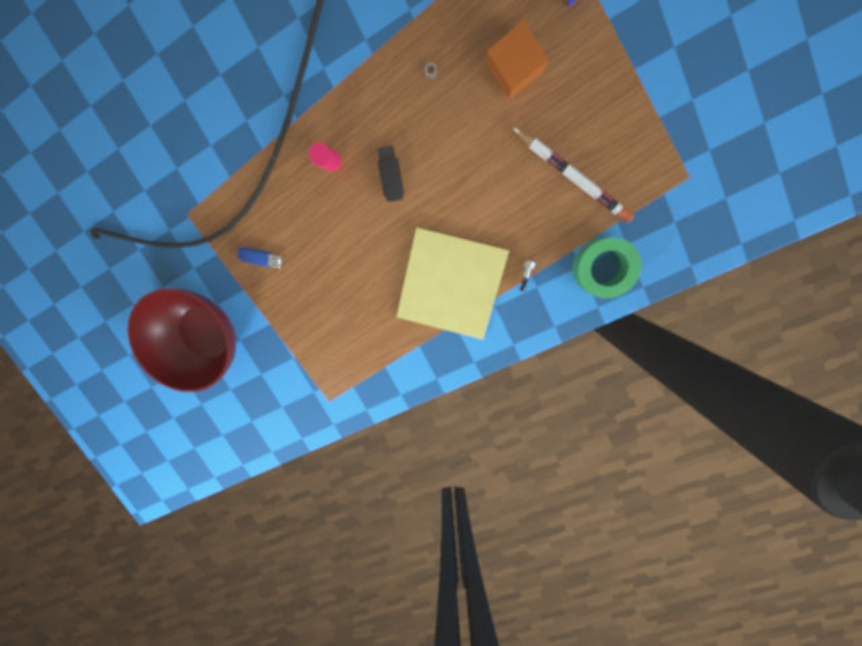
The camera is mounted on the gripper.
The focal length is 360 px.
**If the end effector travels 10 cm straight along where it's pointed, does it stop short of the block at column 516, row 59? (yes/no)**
Yes

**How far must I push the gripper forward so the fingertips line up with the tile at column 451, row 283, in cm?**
About 23.2 cm along the axis.

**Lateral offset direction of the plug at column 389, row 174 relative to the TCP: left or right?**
Confirmed: left.

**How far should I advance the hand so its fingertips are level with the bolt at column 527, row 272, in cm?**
Roughly 22.4 cm.

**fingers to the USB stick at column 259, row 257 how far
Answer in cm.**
31.2 cm from the fingertips.

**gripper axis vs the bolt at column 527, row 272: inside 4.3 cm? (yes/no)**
No

